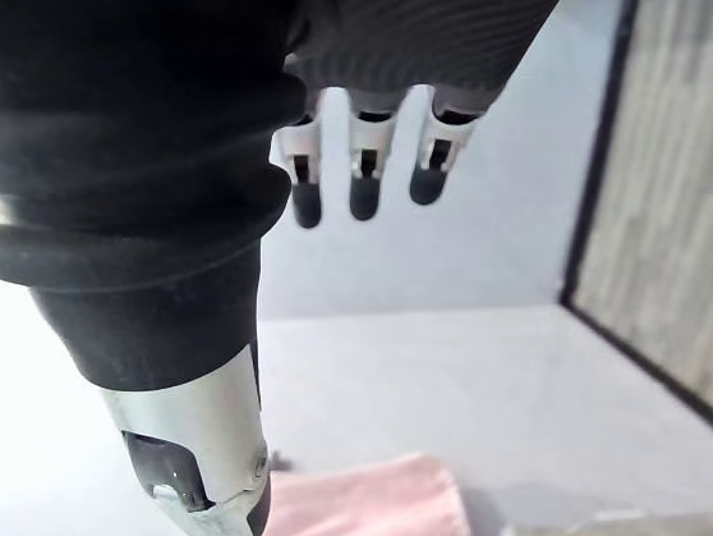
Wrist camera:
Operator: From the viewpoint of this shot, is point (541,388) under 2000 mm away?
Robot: Yes.
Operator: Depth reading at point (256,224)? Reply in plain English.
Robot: From the lens, point (256,224) is about 61 mm away.
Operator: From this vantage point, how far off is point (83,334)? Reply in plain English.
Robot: The estimated depth of point (83,334) from the camera is 60 mm.
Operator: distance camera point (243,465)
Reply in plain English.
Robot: In camera coordinates, point (243,465) has a depth of 99 mm.
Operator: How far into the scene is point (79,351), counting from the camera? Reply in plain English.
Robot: Point (79,351) sits 62 mm from the camera.
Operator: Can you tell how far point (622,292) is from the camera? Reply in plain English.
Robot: The depth at point (622,292) is 1035 mm.
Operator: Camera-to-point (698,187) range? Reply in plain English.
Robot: Relative to the camera, point (698,187) sits at a depth of 780 mm.
